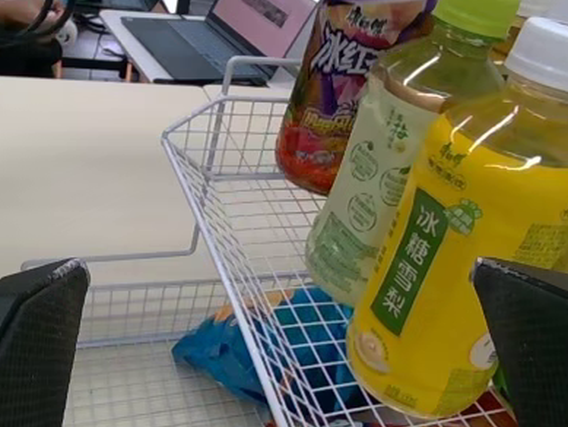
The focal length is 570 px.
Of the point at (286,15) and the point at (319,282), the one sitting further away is the point at (286,15).
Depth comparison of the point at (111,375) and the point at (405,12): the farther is the point at (111,375).
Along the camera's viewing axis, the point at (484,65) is 23.1 centimeters out.
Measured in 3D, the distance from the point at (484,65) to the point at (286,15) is 98.2 centimeters.
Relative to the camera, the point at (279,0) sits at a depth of 117.4 centimeters.
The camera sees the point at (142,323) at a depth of 41.8 centimeters.
